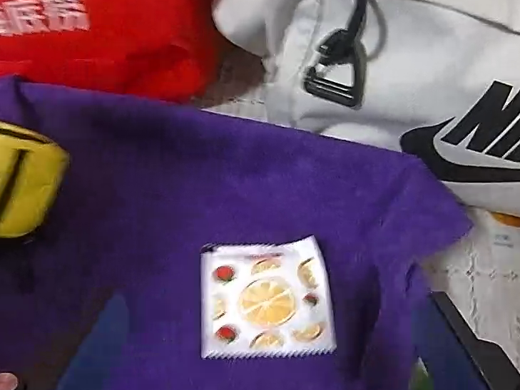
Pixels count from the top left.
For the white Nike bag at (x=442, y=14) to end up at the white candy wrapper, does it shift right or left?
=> left
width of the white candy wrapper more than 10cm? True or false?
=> False.
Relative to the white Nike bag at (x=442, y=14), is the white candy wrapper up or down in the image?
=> down
